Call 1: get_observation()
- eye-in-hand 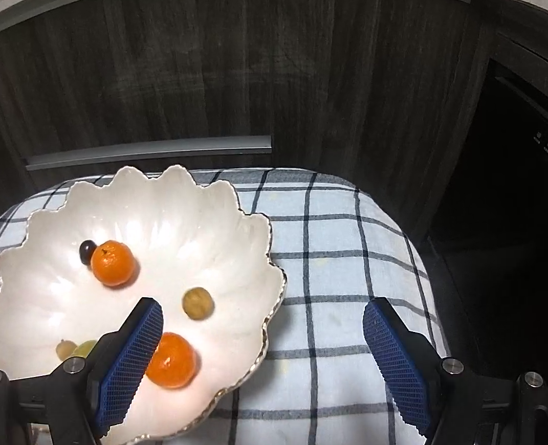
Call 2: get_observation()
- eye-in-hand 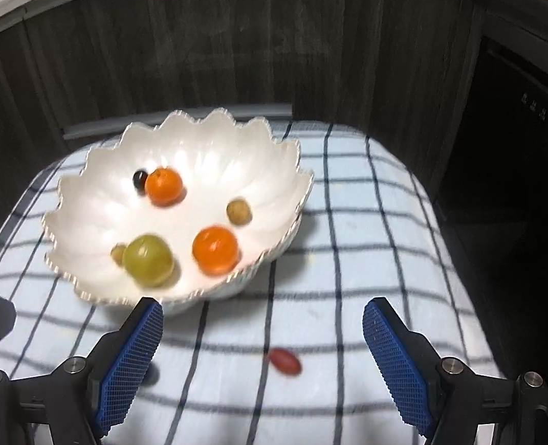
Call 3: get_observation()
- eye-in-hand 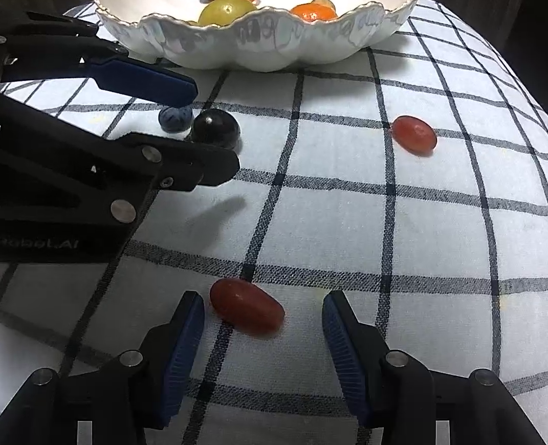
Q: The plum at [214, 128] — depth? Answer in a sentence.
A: Along the camera's viewing axis, the plum at [214, 128] is 158 millimetres out.
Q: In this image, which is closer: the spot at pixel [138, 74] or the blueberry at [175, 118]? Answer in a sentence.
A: Between the blueberry at [175, 118] and the spot at pixel [138, 74], the nearer to the camera turns out to be the spot at pixel [138, 74].
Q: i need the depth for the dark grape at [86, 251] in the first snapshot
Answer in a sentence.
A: The dark grape at [86, 251] in the first snapshot appears at a camera distance of 288 millimetres.
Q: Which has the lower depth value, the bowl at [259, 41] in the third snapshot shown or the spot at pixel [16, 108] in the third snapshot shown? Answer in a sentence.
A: Weighing the bowl at [259, 41] in the third snapshot shown against the spot at pixel [16, 108] in the third snapshot shown for camera distance, the nearer is the spot at pixel [16, 108] in the third snapshot shown.
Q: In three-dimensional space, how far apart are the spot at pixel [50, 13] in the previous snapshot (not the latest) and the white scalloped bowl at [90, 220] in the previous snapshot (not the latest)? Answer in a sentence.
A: In the real scene, the spot at pixel [50, 13] in the previous snapshot (not the latest) and the white scalloped bowl at [90, 220] in the previous snapshot (not the latest) are separated by 522 millimetres, point to point.
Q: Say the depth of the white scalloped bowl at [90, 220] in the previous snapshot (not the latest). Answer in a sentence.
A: The camera sees the white scalloped bowl at [90, 220] in the previous snapshot (not the latest) at a depth of 326 millimetres.
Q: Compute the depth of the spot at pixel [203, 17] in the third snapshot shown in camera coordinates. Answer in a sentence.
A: The range from the camera to the spot at pixel [203, 17] in the third snapshot shown is 188 millimetres.
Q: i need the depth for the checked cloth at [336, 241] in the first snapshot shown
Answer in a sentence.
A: In camera coordinates, the checked cloth at [336, 241] in the first snapshot shown has a depth of 339 millimetres.
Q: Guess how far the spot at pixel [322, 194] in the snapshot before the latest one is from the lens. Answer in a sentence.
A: Along the camera's viewing axis, the spot at pixel [322, 194] in the snapshot before the latest one is 377 millimetres out.
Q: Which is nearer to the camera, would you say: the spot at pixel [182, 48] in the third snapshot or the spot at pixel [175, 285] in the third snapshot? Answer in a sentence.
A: Between the spot at pixel [182, 48] in the third snapshot and the spot at pixel [175, 285] in the third snapshot, the lens is nearest to the spot at pixel [175, 285] in the third snapshot.
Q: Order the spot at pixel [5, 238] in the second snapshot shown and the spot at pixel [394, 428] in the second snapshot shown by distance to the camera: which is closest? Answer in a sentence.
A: Depth-wise, of the spot at pixel [5, 238] in the second snapshot shown and the spot at pixel [394, 428] in the second snapshot shown, the nearer is the spot at pixel [394, 428] in the second snapshot shown.
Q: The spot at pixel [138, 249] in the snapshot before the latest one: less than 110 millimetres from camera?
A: No
